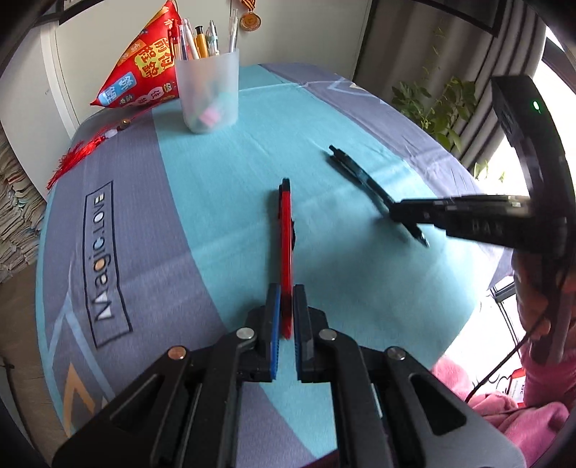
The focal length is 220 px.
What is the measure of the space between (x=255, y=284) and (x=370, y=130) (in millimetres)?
257

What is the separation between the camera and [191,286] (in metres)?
0.13

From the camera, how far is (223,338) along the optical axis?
74 mm

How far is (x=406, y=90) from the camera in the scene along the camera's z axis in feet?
1.47

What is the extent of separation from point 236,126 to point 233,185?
4.03 inches

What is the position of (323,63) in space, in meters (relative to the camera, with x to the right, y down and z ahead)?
(0.129, -0.657, 0.650)

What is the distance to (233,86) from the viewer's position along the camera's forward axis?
20.0 cm

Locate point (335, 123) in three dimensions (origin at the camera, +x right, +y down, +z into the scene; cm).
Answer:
(6.2, -15.0, 26.5)

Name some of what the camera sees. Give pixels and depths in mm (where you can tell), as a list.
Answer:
- red pen [286, 230]: 150 mm
- red snack bag [140, 75]: 190 mm
- red tassel [77, 158]
- frosted plastic cup [209, 93]: 187 mm

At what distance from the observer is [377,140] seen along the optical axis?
0.26 metres

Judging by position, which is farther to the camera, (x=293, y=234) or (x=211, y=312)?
(x=293, y=234)

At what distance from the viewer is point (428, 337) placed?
0.419ft

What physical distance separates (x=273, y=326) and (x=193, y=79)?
22.8 cm

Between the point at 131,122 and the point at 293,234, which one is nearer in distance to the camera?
the point at 293,234

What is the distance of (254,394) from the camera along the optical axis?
102 millimetres

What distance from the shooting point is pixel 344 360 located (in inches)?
2.49

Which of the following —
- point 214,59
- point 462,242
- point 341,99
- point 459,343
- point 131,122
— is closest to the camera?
point 459,343

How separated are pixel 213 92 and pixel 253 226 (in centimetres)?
15.5
